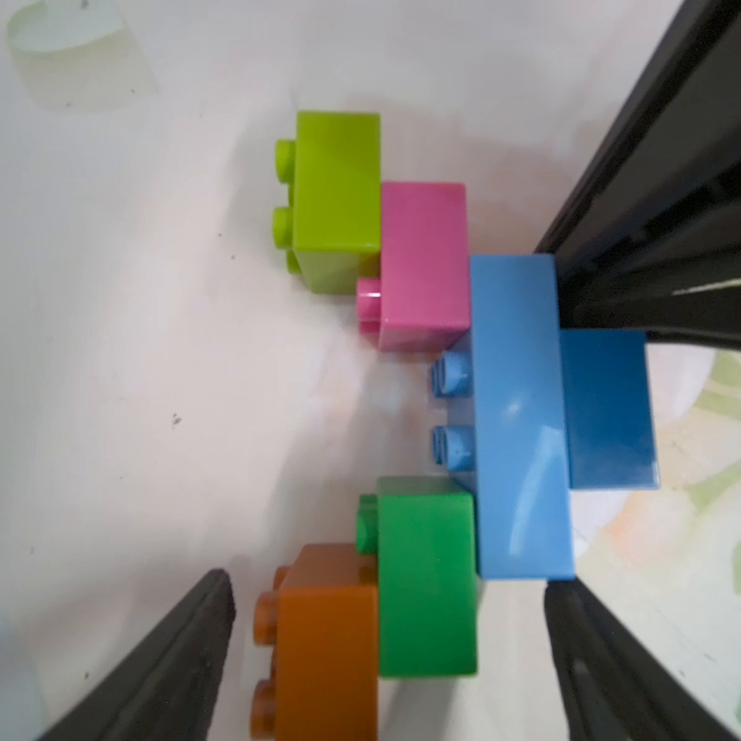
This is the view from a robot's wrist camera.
horizontal and vertical end effector correction for the green brick located at [425, 578] = right by 0.007 m, up by 0.010 m
the dark-blue brick located at [607, 412] offset from the gripper tips along pointing direction = 0.015 m
forward gap from the gripper tips along the tool axis to the pink brick located at [422, 263] = 0.036 m
shift to point the jaws at the light-blue brick located at [518, 418] = right by 0.027 m, up by 0.036 m
jaw tips to the light-blue brick located at [518, 418] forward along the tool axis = 0.013 m
the brown brick located at [326, 640] horizontal side vs hand = left
required end effector move to reach the lime brick located at [336, 192] = left by 0.014 m, up by 0.076 m, forward by 0.045 m
planar fingertip move to the pink brick located at [422, 263] = right by 0.007 m, up by 0.062 m
